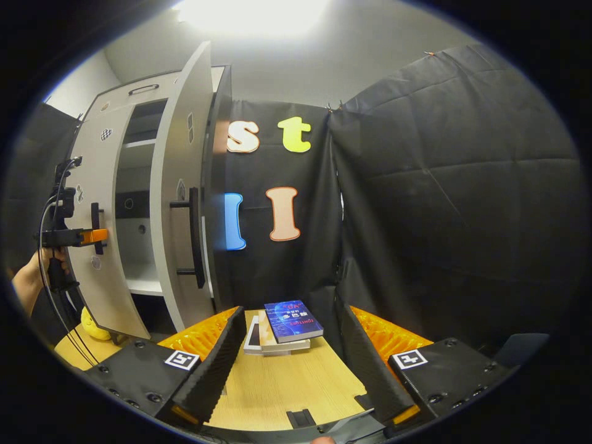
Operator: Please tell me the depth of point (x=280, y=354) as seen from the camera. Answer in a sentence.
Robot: Point (x=280, y=354) sits about 569 millimeters away.
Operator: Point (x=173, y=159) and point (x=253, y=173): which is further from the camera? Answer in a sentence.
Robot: The farther one is point (x=253, y=173).
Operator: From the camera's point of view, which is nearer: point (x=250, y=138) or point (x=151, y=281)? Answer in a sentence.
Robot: Point (x=151, y=281) sits closer.
